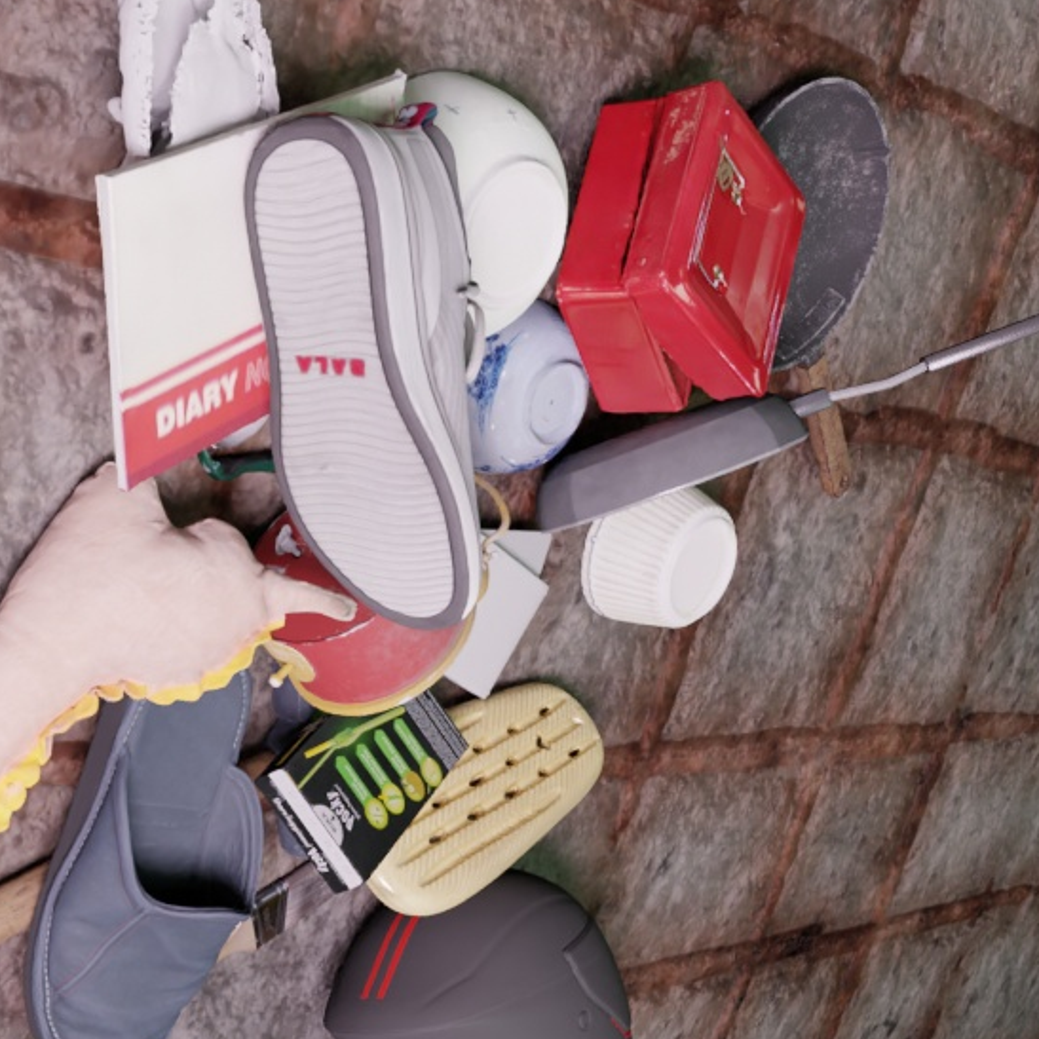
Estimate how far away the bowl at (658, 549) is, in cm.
122.3
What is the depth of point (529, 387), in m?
1.052
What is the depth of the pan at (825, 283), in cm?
125.3
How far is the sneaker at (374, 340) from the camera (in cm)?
85.5
